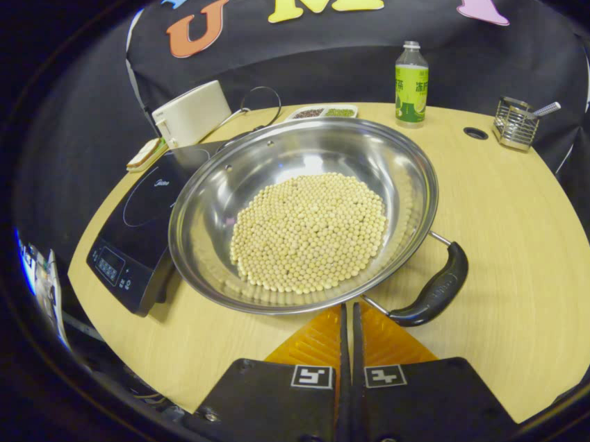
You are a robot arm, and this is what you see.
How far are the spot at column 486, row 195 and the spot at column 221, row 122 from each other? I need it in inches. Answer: 28.9 inches
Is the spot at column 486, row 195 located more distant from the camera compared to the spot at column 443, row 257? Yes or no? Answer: yes
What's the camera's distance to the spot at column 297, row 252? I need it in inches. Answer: 9.0 inches
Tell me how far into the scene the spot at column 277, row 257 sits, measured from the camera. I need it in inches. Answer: 9.1 inches
